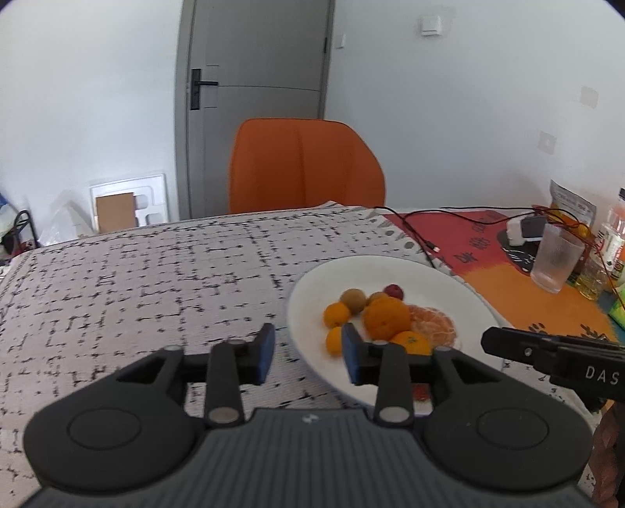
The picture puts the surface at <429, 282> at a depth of thirty-one centimetres.
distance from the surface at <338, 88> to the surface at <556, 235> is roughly one hundred forty-nine centimetres
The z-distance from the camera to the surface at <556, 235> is thirty-five centimetres.
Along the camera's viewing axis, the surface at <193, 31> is one hundred ten centimetres out.
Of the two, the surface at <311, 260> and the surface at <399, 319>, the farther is the surface at <311, 260>.
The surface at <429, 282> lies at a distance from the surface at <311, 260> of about fifteen centimetres.
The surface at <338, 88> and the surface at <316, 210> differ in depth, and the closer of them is the surface at <316, 210>.
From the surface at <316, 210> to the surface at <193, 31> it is one hundred forty-one centimetres.
